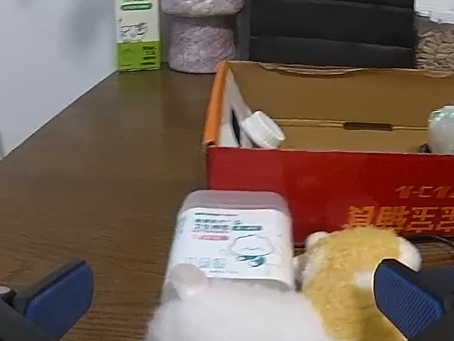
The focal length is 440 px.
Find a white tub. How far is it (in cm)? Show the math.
Pixel: (232, 238)
Edges: (174, 231), (292, 241)
Apparent size = √((292 - 174)² + (241 - 231)²) = 118 px
Real size ≈ 6.5 cm
Depth = focal length × real size / apparent size = 440 × 6.5 / 118 = 24.2 cm
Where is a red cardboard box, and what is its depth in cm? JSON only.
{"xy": [415, 190], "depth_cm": 26.8}
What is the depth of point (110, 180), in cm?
38.2
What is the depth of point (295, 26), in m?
0.669
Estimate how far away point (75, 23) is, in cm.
82.5
